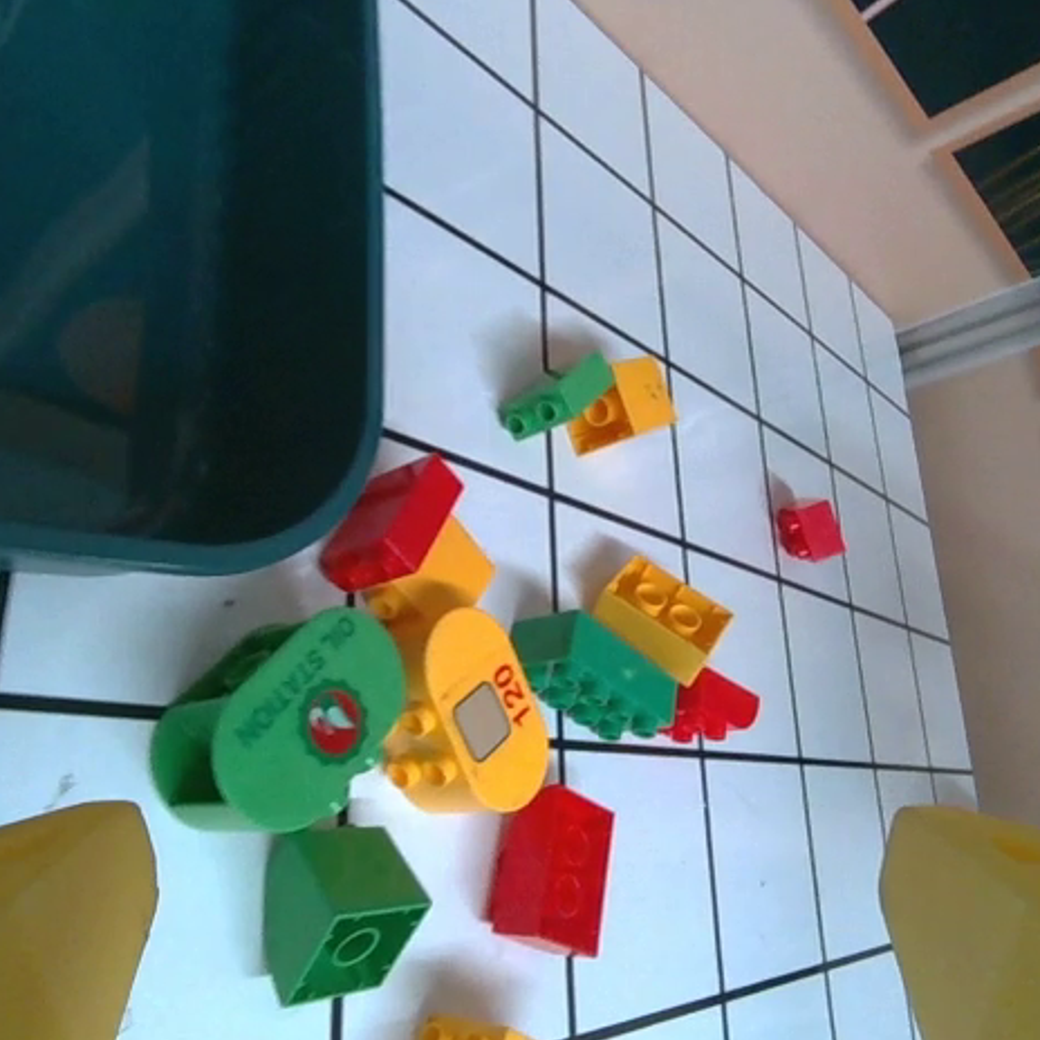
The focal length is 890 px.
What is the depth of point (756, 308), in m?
0.574
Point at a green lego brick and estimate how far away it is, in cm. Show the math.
Pixel: (556, 397)
Opposite edges: (506, 427), (611, 367)
Size in the image = sqrt((611 - 506)^2 + (427 - 367)^2) = 121 px
Real size: about 5.0 cm
Distance = focal length * real size / size in the image = 890 * 5.0 / 121 = 36.8 cm
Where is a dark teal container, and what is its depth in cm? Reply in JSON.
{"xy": [88, 341], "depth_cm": 23.1}
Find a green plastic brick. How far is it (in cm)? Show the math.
Pixel: (346, 902)
Opposite edges: (266, 925), (424, 893)
Size in the image = sqrt((424 - 266)^2 + (925 - 893)^2) = 161 px
Real size: about 4.1 cm
Distance = focal length * real size / size in the image = 890 * 4.1 / 161 = 22.7 cm
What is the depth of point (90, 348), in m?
0.231
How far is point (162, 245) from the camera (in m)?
0.254
